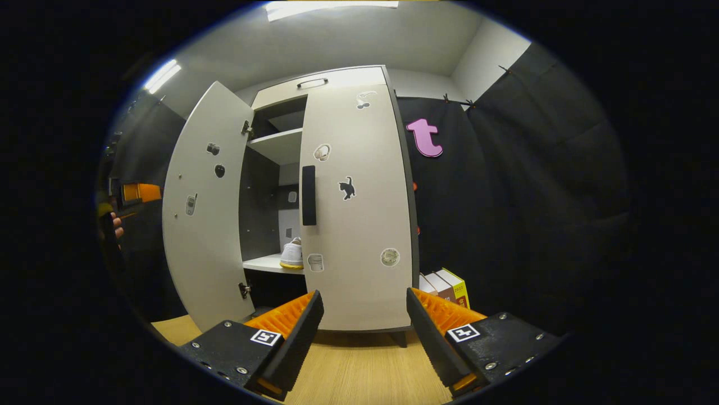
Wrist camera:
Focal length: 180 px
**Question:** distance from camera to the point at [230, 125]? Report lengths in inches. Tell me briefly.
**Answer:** Somewhere near 15.6 in.

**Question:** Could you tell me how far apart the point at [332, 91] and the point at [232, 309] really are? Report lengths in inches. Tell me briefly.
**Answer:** Roughly 32.5 in.

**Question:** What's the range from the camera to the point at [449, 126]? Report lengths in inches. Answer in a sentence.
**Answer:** I'd estimate 34.8 in.

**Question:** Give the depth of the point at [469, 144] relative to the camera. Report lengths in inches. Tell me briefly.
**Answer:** Looks like 33.0 in.

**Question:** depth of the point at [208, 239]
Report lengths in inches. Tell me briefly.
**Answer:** Maybe 13.1 in.

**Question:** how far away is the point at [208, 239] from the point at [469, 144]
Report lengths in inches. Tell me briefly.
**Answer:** Roughly 48.9 in.

